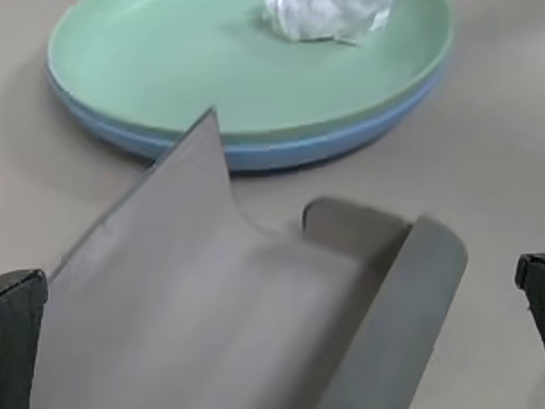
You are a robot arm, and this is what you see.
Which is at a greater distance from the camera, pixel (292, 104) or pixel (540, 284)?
pixel (292, 104)

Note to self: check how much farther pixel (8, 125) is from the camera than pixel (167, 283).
~0.115 m

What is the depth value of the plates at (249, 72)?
~0.341 m

